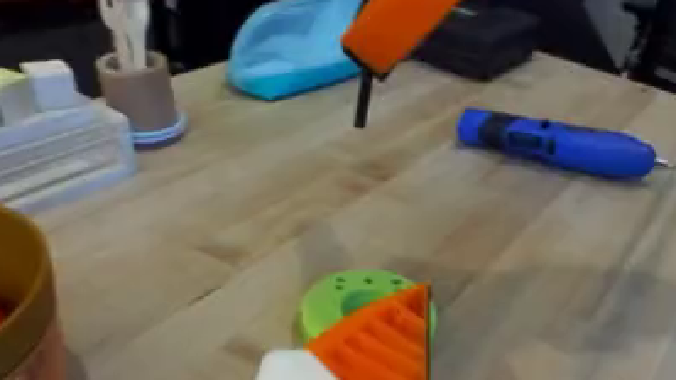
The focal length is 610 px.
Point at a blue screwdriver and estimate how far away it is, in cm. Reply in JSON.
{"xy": [602, 152], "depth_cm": 61.3}
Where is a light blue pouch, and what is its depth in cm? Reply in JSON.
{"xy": [286, 58], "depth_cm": 68.8}
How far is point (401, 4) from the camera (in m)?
0.198
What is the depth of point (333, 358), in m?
0.131
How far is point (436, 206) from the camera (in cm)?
55.1
